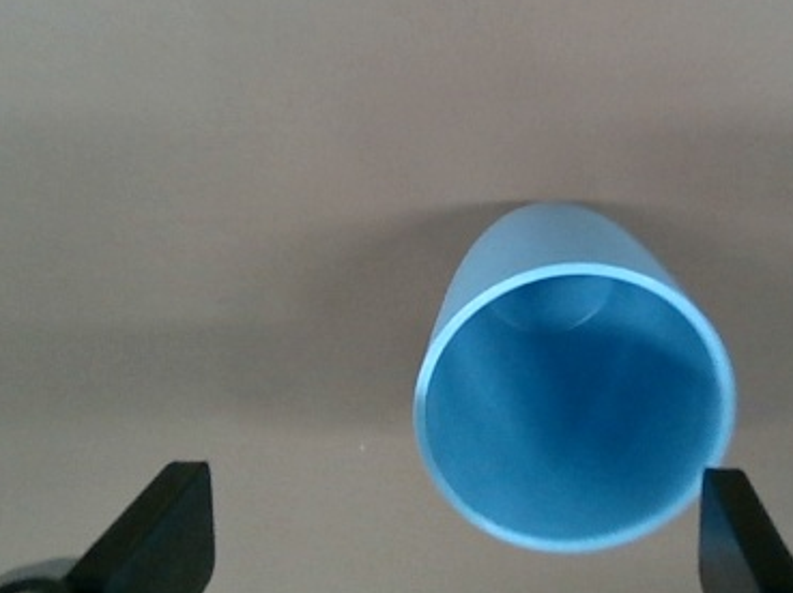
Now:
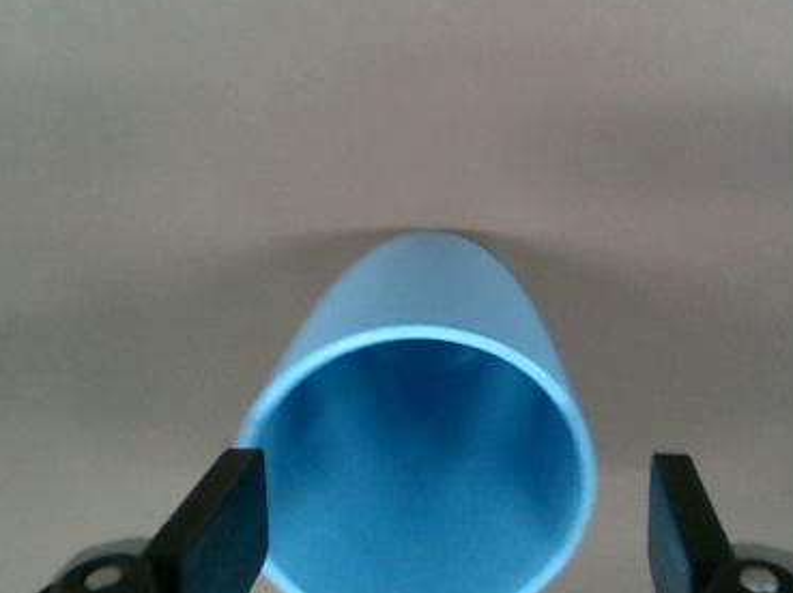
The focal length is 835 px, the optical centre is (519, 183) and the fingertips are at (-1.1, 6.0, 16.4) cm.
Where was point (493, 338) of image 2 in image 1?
[634, 272]
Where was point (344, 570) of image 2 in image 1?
[501, 494]
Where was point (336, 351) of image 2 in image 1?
[495, 293]
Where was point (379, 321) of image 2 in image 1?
[530, 263]
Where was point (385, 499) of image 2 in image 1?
[534, 433]
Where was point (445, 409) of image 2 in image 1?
[585, 350]
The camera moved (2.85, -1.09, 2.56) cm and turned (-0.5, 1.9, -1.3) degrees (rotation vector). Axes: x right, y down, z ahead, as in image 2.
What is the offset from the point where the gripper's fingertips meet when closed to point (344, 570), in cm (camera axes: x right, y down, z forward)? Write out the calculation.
Same point in image 1: (501, 494)
Lens distortion: small
Corrected for the turn = (501, 494) rotated by (0.5, -1.9, 1.3) degrees = (466, 485)
Parallax in x = 466 - 344 = 122 px
Pixels from centre = 466 - 519 = -53 px
Depth = (focal length × move right - pixels from centre × move ahead) / parallax = (835 × 2.85 - (-53) × 2.56) / 122 = (2379.75 - (-135.68)) / 122 = 2515.43 / 122 = 20.6 cm
Right of the camera = (x - centre x) × depth / focal length = (344 - 519) × 20.6 / 835 = -4.3 cm
Down from the camera = (y - centre y) × depth / focal length = (570 - 183) × 20.6 / 835 = 9.5 cm
From the fingertips = (right, down, depth) - fingertips = (-4.3, 9.5, 20.6) - (-1.1, 6.0, 16.4) = (-3.2, 3.5, 4.2) cm
Would closing now pinch that exact spot? no
